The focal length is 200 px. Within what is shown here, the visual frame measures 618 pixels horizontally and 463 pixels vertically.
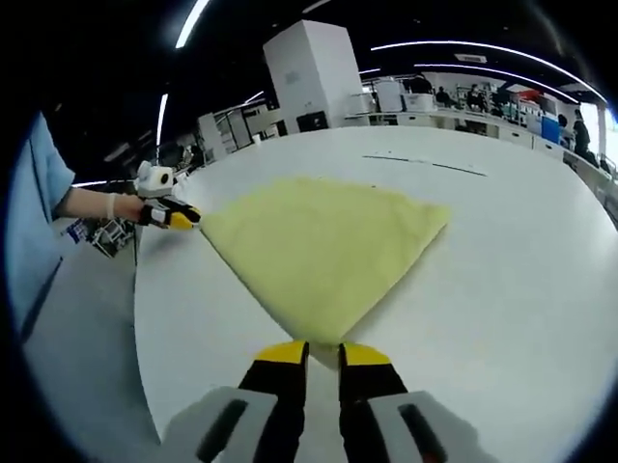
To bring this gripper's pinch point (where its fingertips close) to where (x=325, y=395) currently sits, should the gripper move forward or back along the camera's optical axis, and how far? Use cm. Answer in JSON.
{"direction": "back", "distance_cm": 3.0}

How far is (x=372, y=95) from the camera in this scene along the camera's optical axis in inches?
78.85

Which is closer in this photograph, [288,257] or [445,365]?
[445,365]

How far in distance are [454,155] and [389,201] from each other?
309mm

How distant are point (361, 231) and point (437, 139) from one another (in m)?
0.586

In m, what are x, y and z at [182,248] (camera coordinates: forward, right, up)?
(0.297, -0.239, -0.004)

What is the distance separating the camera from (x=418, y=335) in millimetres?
115

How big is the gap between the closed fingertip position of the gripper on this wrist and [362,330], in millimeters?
19

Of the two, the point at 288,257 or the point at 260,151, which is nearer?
the point at 288,257

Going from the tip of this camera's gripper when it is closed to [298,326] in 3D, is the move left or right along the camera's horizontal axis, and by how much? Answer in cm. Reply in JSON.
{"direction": "left", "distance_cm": 2.6}

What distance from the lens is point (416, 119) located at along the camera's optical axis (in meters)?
1.693

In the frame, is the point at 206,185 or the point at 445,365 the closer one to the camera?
the point at 445,365

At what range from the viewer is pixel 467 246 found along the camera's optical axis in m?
0.162

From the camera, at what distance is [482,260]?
0.144 metres

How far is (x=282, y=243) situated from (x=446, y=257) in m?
0.174

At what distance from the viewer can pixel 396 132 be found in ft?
2.246

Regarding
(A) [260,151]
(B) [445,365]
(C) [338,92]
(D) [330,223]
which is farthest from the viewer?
(C) [338,92]

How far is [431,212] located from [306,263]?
147 millimetres

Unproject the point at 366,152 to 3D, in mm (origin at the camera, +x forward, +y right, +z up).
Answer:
(481, 122, 243)

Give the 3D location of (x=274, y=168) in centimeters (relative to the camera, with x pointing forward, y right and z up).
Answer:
(55.2, -13.0, 22.7)

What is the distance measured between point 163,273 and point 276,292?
21.7cm

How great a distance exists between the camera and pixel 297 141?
0.945m

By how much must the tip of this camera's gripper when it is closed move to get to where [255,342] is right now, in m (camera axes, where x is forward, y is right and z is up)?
(0.010, -0.060, -0.018)

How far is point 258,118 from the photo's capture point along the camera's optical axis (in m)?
4.596

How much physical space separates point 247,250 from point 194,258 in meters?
0.098

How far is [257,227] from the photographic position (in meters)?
0.277

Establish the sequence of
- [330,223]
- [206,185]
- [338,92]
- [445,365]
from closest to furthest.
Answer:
[445,365], [330,223], [206,185], [338,92]
